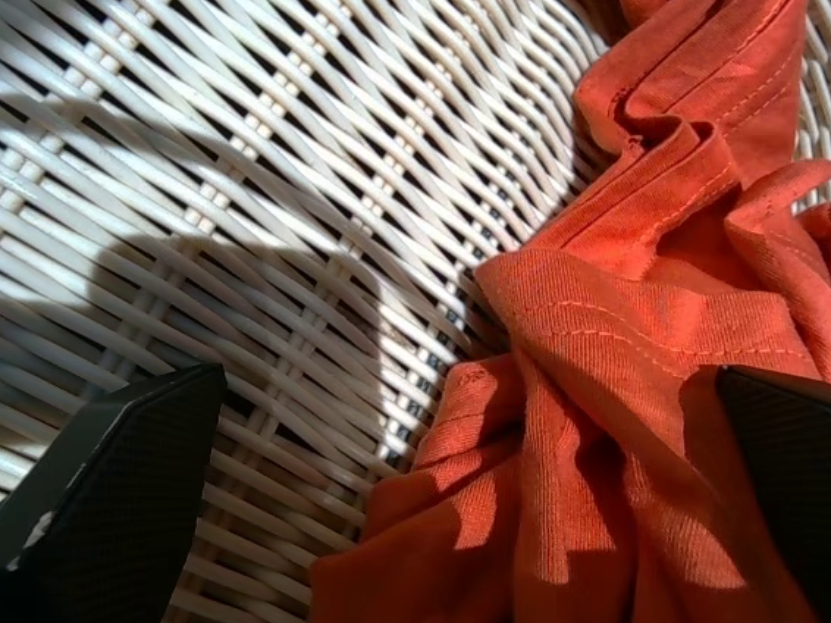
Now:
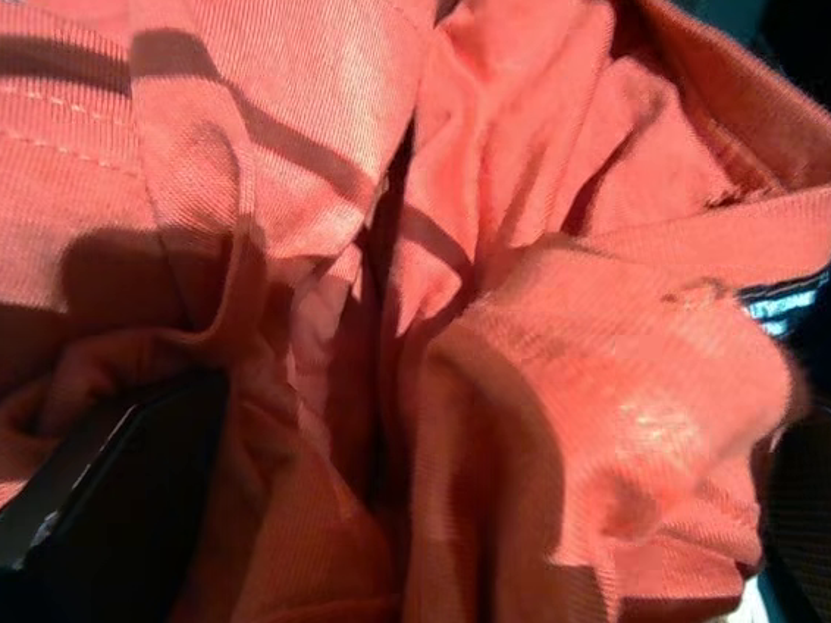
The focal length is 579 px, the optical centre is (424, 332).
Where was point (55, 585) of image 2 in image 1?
on the gripper
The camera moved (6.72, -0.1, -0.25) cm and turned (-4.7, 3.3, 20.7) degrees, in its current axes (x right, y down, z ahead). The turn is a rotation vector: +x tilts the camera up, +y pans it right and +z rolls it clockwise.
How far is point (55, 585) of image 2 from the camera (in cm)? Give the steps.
Same point in image 1: it moves with the camera, so can't triangulate
Estimated depth ≈ 6.2 cm
